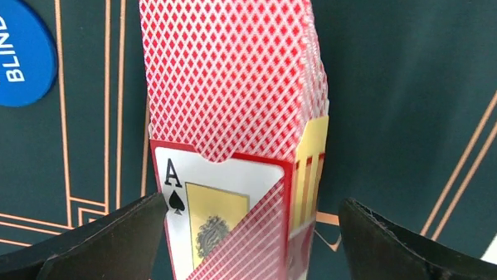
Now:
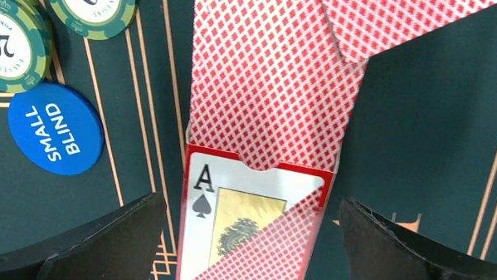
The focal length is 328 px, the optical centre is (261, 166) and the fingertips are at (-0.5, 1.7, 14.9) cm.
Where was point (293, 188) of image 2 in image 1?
[253, 181]
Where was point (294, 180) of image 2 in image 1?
[252, 172]
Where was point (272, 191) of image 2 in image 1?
[233, 185]
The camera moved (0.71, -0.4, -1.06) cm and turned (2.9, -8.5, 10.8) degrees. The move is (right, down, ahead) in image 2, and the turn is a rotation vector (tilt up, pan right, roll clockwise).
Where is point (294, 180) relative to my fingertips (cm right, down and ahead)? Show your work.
In image 1: (252, 172)
Lens distortion: small
With the camera's turn undone = (252, 172) rotated by (-2.9, 8.5, -10.8) degrees = (303, 186)
Disparity in x = 303 - 294 = 9 px, too small to triangulate
Depth by eye ≈ 14.1 cm
Right of the camera = (x - centre x) * depth / focal length = (294 - 261) * 14.1 / 328 = 1.4 cm
Down from the camera = (y - centre y) * depth / focal length = (180 - 166) * 14.1 / 328 = 0.6 cm
Offset = (right, down, depth) - fingertips = (1.4, 0.6, 14.1) - (-0.5, 1.7, 14.9) = (1.9, -1.1, -0.8) cm
Would the fingertips close on that exact spot? maybe
